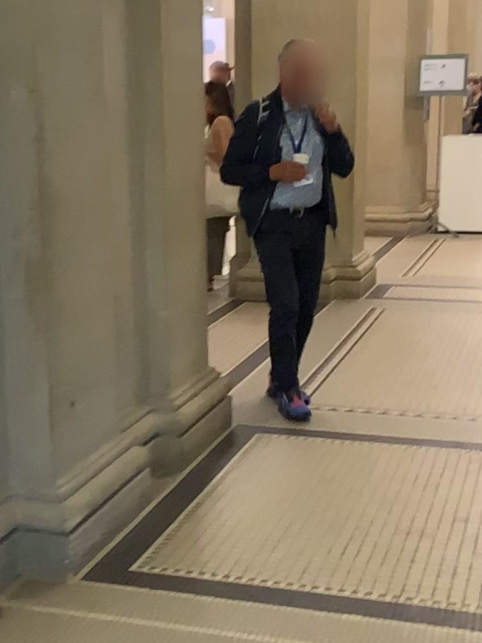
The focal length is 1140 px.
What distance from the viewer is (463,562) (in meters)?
3.59

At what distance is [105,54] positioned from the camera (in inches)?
166

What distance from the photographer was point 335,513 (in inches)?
159

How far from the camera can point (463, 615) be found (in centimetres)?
322

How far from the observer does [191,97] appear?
459 cm

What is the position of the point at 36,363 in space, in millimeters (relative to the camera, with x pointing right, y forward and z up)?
(-623, 3431, -131)

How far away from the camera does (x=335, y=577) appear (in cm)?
349

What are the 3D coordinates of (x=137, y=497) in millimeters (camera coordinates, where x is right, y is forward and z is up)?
(-371, 4048, -635)

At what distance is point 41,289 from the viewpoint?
11.2 feet

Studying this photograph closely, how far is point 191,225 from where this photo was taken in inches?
189

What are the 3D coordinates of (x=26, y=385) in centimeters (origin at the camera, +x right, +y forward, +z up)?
(-65, 342, -20)

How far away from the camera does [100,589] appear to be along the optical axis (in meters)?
3.40
